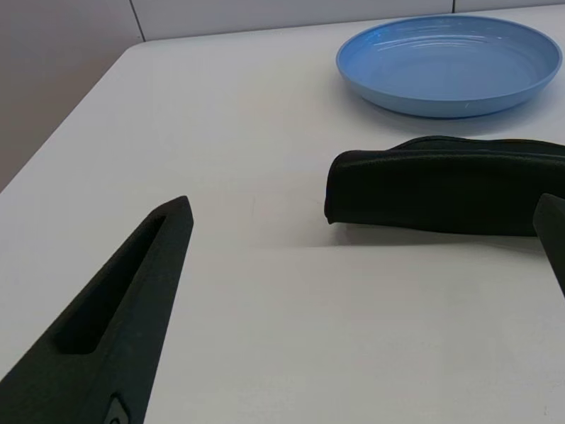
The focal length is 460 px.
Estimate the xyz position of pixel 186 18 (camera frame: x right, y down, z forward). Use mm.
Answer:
(-120, -245, 604)

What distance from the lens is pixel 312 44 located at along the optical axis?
1.777ft

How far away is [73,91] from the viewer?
682mm

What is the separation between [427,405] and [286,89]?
342mm

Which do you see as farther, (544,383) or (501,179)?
(501,179)

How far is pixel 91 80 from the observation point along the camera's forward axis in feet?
2.192

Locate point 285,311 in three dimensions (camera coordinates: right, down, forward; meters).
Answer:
(0.002, 0.054, 0.247)

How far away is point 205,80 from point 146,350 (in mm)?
450

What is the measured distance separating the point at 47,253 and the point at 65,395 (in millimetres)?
278

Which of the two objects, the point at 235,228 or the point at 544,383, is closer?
the point at 544,383

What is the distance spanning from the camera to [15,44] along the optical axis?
64.5 cm

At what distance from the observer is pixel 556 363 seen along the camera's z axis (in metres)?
0.195

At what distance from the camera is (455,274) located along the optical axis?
0.806 feet

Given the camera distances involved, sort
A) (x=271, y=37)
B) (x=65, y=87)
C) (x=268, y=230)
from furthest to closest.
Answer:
(x=65, y=87)
(x=271, y=37)
(x=268, y=230)

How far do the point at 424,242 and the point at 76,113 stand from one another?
38.0 centimetres

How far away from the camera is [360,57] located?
18.21 inches

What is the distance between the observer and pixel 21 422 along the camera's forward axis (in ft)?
0.215

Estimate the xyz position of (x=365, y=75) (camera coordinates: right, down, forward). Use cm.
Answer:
(8.1, -13.2, 44.1)

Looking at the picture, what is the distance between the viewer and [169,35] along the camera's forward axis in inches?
24.43

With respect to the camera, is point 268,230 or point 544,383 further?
point 268,230

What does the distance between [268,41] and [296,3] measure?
0.064m

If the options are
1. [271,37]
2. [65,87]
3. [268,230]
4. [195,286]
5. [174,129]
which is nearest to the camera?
[195,286]

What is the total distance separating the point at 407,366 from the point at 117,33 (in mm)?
582
